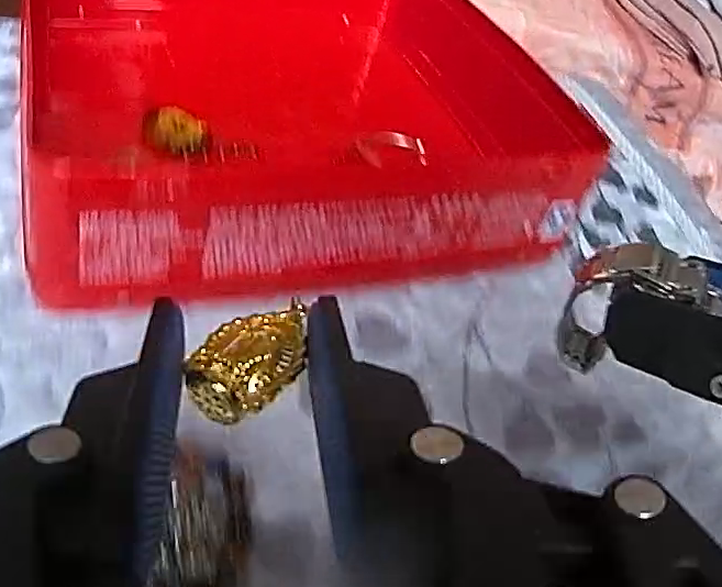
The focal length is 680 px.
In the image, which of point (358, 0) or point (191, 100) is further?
point (358, 0)

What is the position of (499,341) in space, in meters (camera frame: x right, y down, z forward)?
(0.059, 0.021, 0.284)

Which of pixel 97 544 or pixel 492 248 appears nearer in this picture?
pixel 97 544

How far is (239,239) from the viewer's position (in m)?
0.228

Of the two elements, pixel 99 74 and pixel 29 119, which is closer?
pixel 29 119

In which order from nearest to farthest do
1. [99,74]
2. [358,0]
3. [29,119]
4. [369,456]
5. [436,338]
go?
1. [369,456]
2. [29,119]
3. [436,338]
4. [99,74]
5. [358,0]

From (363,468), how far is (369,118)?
30.9 centimetres

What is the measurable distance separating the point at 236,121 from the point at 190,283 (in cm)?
12.6

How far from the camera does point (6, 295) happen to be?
222 mm

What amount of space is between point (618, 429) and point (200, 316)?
176 millimetres

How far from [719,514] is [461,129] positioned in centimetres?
25.8

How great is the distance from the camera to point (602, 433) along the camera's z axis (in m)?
0.263

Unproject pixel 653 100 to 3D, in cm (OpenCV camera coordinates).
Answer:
(39.8, -23.5, 82.0)

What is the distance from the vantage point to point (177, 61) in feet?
1.158

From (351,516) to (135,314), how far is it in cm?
17.9

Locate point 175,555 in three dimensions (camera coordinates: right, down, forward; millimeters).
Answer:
(-49, 77, 179)

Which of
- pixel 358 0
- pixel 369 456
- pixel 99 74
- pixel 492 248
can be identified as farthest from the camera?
pixel 358 0

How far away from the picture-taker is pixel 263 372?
123 millimetres

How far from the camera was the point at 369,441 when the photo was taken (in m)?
0.086

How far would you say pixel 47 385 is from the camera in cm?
20.6

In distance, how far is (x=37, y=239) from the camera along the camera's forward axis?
0.202 metres

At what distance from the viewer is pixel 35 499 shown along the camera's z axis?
66 millimetres

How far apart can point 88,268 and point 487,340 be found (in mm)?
161
